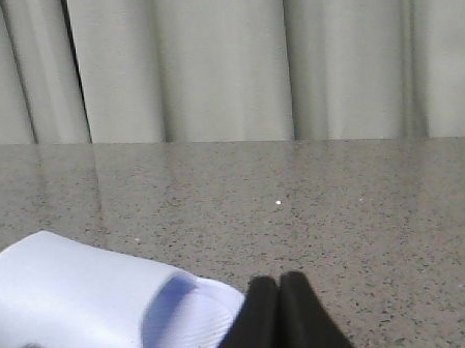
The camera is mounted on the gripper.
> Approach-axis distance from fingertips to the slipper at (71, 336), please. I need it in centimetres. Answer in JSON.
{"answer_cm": 8.1}
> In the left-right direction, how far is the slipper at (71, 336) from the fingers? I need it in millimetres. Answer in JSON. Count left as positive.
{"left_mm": 87}
